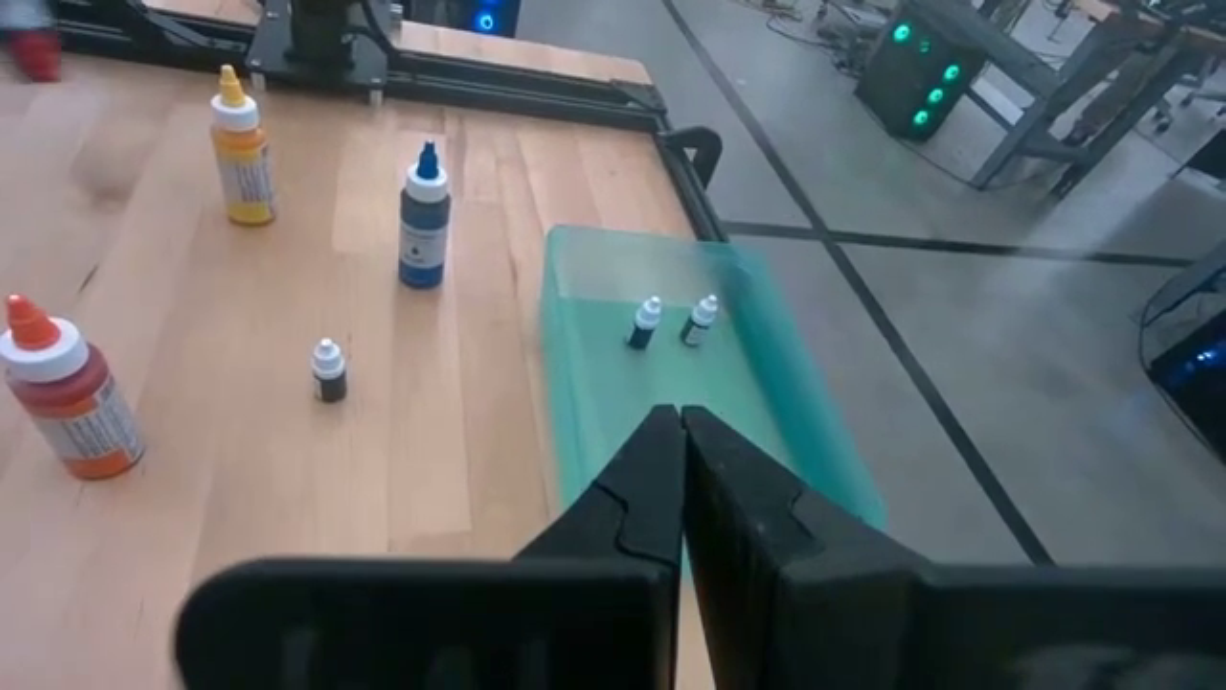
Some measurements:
1. If the blue bottle located at column 424, row 194 were pushed directly away from the centre of the photo, which way would it move in the image, left or right?
left
2. If the tiny bottle located at column 703, row 313 and the blue bottle located at column 424, row 194 traded places, would the tiny bottle located at column 703, row 313 then be on the left or right of the blue bottle located at column 424, row 194 in the photo?
left
3. Explaining to a person looking back at the camera: is the tiny bottle located at column 703, row 313 on their right or left relative to the orange bottle located at column 240, row 140?
left
4. Sliding the camera sideways to get the orange bottle located at column 240, row 140 out of the shot quickest, which way should it move, right or left?
right
